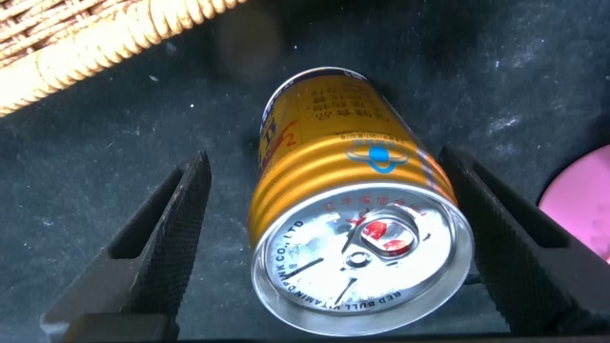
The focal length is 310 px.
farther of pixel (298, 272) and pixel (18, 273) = pixel (18, 273)
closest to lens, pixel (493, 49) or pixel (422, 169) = pixel (422, 169)
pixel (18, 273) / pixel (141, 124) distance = 14.9 centimetres
